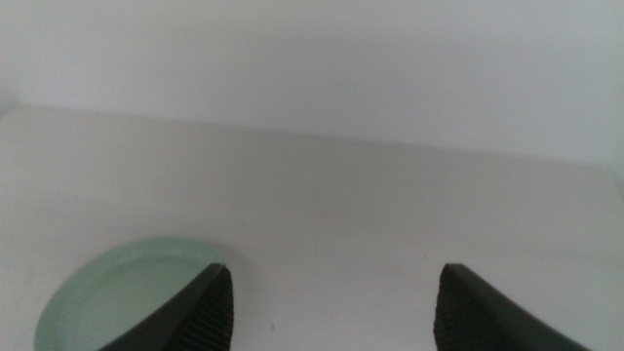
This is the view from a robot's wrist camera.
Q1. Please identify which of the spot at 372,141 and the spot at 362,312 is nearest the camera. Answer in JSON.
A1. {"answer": "spot at 362,312"}

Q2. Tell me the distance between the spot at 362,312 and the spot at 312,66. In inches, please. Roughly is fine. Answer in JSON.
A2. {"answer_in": 14}

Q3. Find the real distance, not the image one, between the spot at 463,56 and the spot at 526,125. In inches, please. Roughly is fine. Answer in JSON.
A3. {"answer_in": 5}

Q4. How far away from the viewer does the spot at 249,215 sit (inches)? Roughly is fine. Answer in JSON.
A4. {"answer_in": 23}

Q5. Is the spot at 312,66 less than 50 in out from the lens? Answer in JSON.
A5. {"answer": true}

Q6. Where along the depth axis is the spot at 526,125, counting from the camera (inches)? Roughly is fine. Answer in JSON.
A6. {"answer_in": 24}

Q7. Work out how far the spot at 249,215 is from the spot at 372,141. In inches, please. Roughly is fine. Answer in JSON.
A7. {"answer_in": 9}

